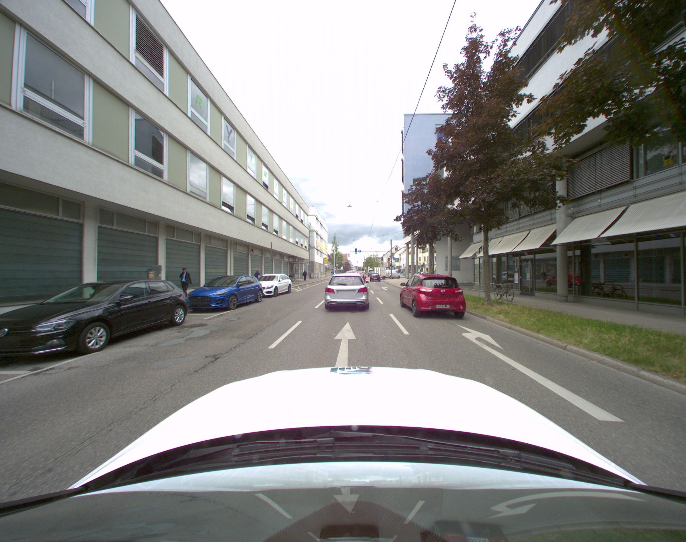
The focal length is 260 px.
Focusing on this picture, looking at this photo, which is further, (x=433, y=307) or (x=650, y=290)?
(x=650, y=290)

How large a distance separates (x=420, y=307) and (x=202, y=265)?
45.8 feet

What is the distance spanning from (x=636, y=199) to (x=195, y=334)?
15.4 meters

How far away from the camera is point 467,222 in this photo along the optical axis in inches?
415

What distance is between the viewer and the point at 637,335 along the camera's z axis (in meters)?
5.22

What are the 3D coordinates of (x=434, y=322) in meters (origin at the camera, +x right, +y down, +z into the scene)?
(2.63, 1.60, 7.81)

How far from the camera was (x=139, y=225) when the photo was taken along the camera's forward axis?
11428mm

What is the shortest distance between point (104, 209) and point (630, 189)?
798 inches

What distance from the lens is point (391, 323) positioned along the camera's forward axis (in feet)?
24.7

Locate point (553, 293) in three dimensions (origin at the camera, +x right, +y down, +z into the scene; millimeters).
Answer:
(11070, 1276, 13833)

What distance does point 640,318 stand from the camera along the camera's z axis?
7.96 metres

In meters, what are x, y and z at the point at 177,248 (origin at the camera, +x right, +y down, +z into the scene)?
(-9.21, -1.13, 13.89)

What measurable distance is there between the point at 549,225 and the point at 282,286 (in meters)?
16.1

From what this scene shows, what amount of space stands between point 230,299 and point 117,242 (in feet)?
16.4

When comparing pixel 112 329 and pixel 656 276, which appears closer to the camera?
pixel 112 329

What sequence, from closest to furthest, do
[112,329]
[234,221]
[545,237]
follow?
[112,329] → [545,237] → [234,221]

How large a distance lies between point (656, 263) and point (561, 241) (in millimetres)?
7472

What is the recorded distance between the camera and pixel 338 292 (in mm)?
9477

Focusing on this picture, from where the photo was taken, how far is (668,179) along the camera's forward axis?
28.5 ft

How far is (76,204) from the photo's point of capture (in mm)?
9094

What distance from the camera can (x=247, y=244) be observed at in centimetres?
2279

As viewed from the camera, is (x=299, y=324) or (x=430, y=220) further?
(x=430, y=220)

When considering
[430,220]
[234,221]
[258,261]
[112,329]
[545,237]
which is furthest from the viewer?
[258,261]
